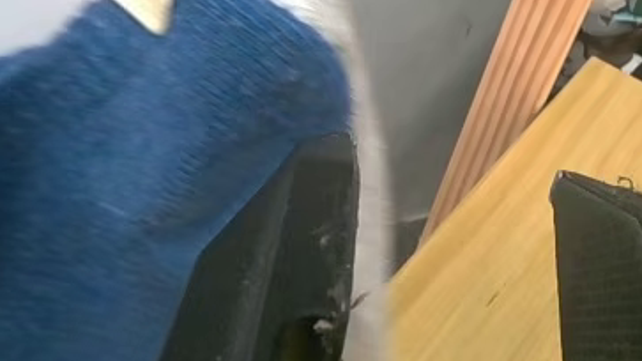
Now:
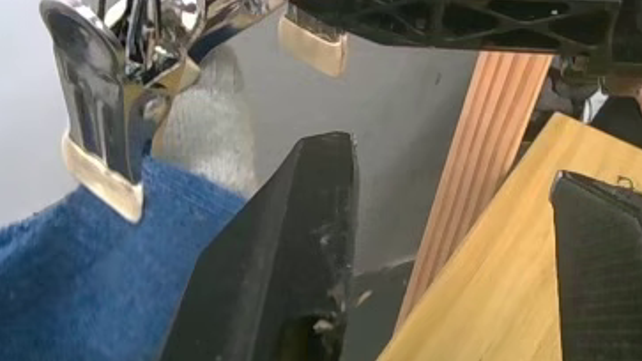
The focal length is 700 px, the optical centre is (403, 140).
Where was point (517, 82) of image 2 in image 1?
[555, 13]
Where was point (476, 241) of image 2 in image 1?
[500, 176]
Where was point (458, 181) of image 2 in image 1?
[484, 122]
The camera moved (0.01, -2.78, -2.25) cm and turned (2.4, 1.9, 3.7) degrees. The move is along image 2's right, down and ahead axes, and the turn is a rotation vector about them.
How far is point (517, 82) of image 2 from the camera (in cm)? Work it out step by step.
Same point in image 1: (555, 13)
Lens distortion: small
With the camera's turn undone = (555, 13) rotated by (-2.4, -1.9, -3.7) degrees = (522, 35)
Shift in y = 35 - 82 = -47 px
Pixels from centre = 35 - 140 = -105 px
Depth = (focal length * move down - pixels from centre * move ahead) / shift = (700 * (-2.78) - (-105) * (-2.25)) / (-47) = (-1946 - 236.25) / (-47) = -2182.25 / (-47) = 46.4 cm
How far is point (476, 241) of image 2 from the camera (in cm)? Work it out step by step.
Same point in image 1: (500, 176)
Lens distortion: small
With the camera's turn undone = (500, 176) rotated by (-2.4, -1.9, -3.7) degrees = (480, 200)
Shift in y = 200 - 241 = -41 px
Pixels from centre = 200 - 140 = 60 px
Depth = (focal length * move down - pixels from centre * move ahead) / shift = (700 * (-2.78) - 60 * (-2.25)) / (-41) = (-1946 - (-135)) / (-41) = -1811 / (-41) = 44.2 cm
